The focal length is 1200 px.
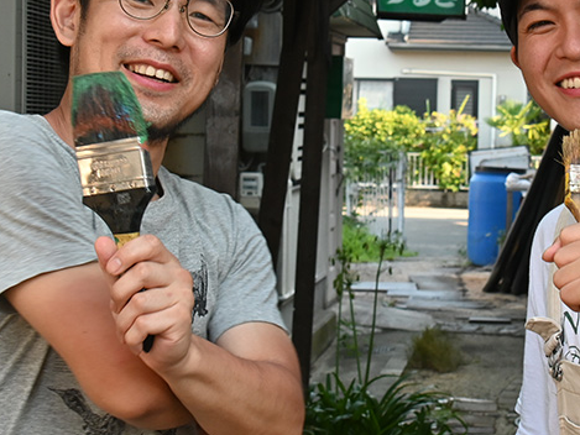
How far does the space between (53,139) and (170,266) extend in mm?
520

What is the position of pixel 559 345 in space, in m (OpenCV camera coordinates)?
(0.48, 0.23, 2.09)

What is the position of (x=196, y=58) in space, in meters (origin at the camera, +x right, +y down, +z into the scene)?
(-0.16, -0.27, 2.03)

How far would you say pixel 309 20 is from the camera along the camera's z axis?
7.19 m

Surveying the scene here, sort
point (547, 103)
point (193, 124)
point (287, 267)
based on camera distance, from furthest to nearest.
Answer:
point (287, 267) > point (193, 124) > point (547, 103)

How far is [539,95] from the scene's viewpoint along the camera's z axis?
2.07 metres

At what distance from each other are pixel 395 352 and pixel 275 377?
988 cm

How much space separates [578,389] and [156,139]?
0.82 metres

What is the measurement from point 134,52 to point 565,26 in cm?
72

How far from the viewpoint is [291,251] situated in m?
11.2

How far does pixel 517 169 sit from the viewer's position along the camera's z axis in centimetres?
1857

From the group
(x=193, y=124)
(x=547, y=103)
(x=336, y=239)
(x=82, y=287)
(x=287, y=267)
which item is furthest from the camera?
(x=336, y=239)

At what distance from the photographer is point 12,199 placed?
69.5 inches

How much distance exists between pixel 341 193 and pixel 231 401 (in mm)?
12540

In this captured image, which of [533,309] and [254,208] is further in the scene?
[254,208]

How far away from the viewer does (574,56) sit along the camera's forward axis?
6.48 feet

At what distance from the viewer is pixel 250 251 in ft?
6.98

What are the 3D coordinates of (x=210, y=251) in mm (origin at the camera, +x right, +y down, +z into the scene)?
(-133, 58, 2059)

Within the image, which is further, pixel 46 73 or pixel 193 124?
pixel 193 124

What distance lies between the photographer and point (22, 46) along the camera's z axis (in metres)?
5.01

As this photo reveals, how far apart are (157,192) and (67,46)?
546 mm

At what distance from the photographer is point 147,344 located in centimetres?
150

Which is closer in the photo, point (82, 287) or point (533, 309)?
point (82, 287)
